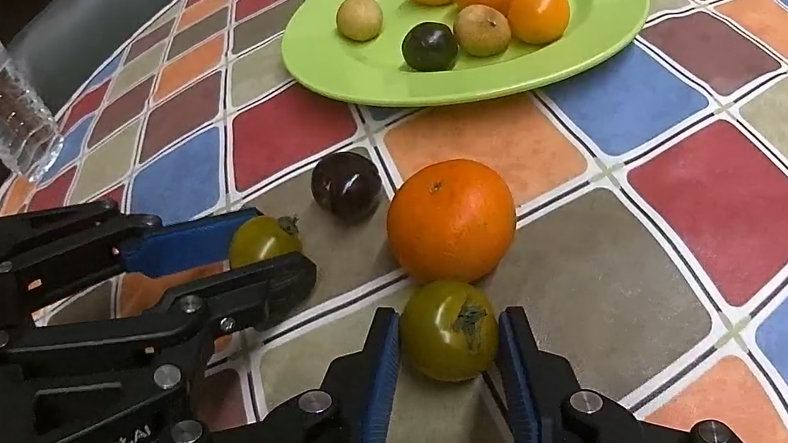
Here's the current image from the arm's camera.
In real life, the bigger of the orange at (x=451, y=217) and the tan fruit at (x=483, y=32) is the orange.
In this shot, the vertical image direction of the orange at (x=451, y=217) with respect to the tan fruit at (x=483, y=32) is down.
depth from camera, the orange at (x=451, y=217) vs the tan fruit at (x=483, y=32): closer
